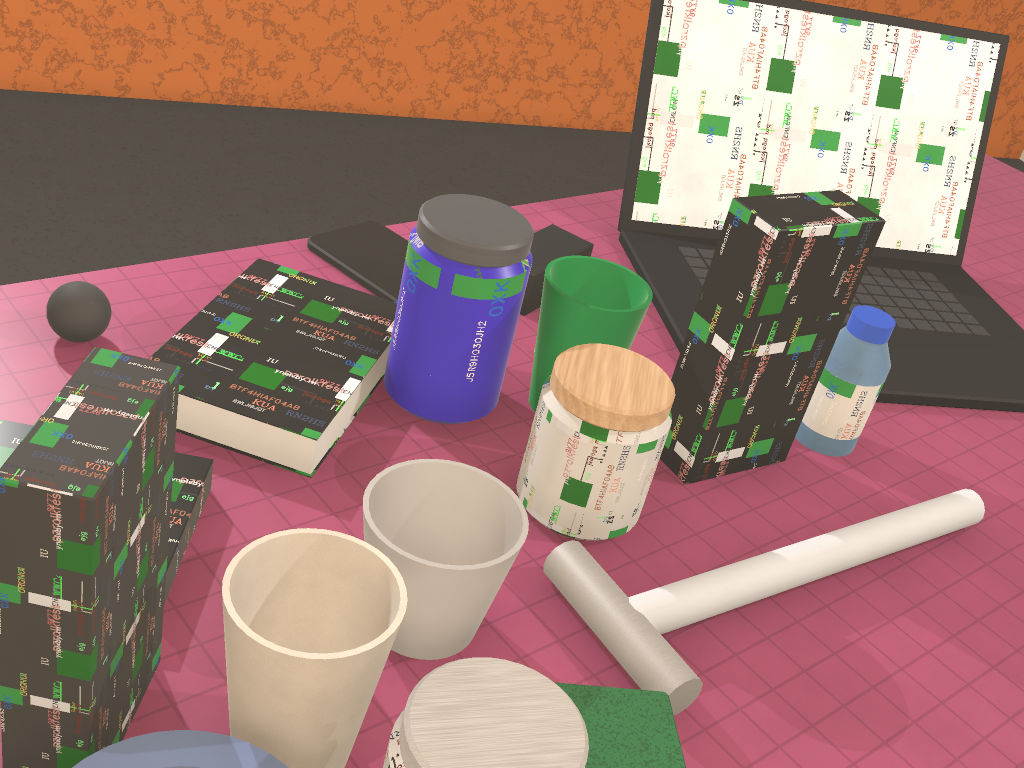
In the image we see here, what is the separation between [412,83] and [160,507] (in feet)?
9.681

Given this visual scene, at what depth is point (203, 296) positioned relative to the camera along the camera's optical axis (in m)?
0.856

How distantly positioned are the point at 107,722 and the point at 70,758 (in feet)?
0.072

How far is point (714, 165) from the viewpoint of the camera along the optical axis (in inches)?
42.59

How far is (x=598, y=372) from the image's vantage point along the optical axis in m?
0.693

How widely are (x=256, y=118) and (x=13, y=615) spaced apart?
9.357 feet

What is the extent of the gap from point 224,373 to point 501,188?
2.418m

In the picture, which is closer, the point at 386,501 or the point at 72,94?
the point at 386,501

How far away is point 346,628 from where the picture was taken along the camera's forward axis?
0.543m

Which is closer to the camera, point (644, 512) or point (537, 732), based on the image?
point (537, 732)

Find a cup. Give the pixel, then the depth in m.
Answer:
(448, 533), 0.644 m

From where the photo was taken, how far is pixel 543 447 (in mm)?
696

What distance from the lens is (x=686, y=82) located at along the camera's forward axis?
105.6 centimetres

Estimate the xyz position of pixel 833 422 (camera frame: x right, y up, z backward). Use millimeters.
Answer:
(227, -27, -840)

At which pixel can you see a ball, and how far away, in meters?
(78,311), 0.753 meters

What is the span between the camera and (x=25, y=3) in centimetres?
286.2

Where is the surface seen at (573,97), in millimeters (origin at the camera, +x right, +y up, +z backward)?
(181, 845, -3509)

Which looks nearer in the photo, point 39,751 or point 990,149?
point 39,751

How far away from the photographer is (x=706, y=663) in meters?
0.653
